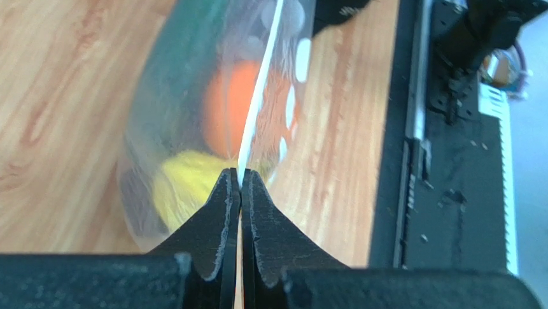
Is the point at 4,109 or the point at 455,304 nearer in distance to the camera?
the point at 455,304

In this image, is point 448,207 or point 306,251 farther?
point 448,207

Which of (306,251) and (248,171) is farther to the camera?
(248,171)

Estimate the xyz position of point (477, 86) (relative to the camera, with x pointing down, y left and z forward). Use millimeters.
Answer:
(-91, -271, 568)

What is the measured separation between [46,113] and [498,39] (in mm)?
503

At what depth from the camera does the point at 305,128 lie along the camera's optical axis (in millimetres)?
480

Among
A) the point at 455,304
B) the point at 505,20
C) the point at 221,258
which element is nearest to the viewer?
the point at 455,304

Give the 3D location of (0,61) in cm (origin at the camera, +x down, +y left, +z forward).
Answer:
(-9.8, 29.1, 41.1)

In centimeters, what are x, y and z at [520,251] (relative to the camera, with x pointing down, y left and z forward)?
(10.7, -27.3, 48.5)

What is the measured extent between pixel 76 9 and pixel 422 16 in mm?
472

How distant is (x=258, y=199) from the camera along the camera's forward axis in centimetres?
11.4

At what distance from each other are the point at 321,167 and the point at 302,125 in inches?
2.11

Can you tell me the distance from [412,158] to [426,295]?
1.614ft

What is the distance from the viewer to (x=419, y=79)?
0.55 m

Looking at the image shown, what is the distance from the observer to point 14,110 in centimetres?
39.6

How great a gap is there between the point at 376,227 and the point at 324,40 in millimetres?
245

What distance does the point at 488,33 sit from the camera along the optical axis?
1.567ft

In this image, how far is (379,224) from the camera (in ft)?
1.51

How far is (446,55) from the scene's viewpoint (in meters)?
0.56

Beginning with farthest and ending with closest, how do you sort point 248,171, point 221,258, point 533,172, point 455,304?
1. point 533,172
2. point 248,171
3. point 221,258
4. point 455,304

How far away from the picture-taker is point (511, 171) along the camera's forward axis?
0.53m

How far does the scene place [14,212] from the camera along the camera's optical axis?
362mm

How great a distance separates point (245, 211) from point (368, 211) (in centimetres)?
37.4
